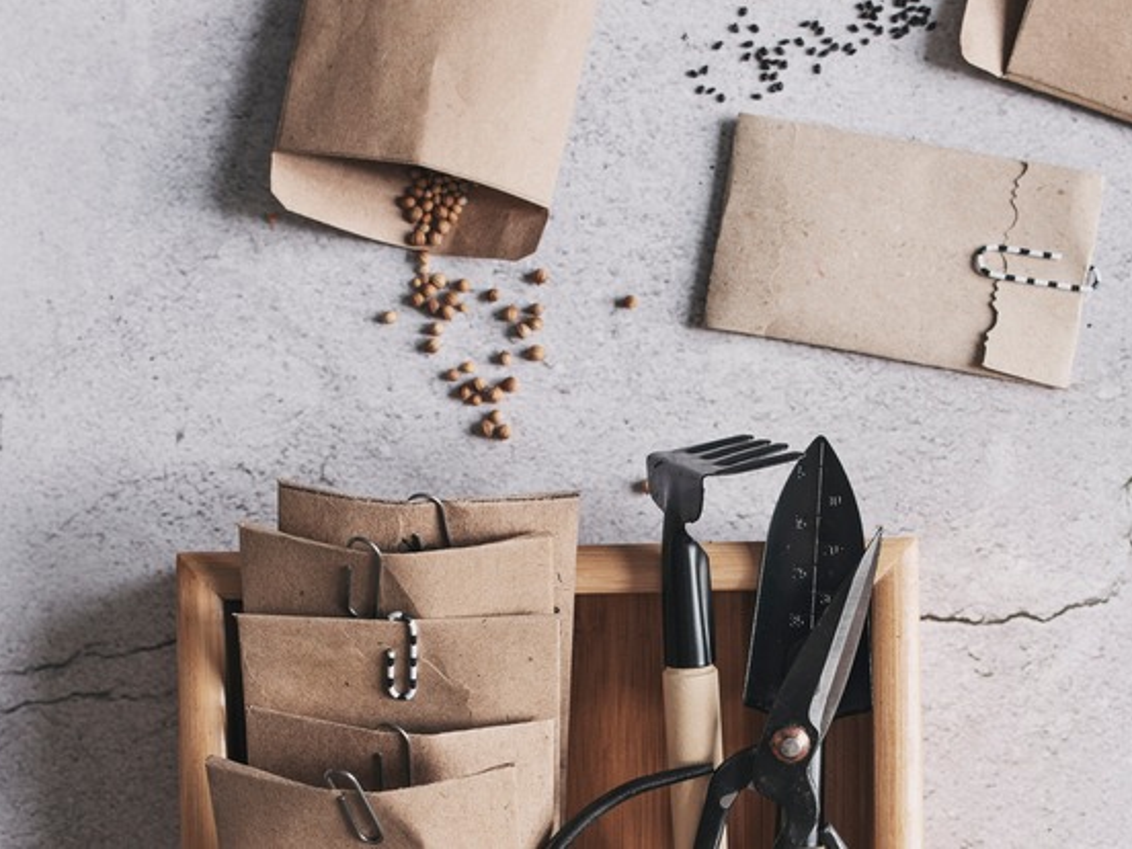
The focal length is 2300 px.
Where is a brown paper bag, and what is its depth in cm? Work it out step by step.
Pixel: (899, 251)
Edge pixels: (722, 218), (1079, 279)
Apparent size = sqrt((1079 - 722)^2 + (279 - 218)^2) = 362 px
True size: about 13.0 cm
Depth = focal length * true size / apparent size = 2300 * 13.0 / 362 = 82.6 cm
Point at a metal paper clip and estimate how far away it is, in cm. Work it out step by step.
Pixel: (1030, 279)
Edge pixels: (975, 257), (1096, 284)
Apparent size = sqrt((1096 - 975)^2 + (284 - 257)^2) = 124 px
True size: about 4.5 cm
Depth = focal length * true size / apparent size = 2300 * 4.5 / 124 = 83.5 cm
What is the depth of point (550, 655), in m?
0.73
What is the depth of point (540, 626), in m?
0.73
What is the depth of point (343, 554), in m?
0.73
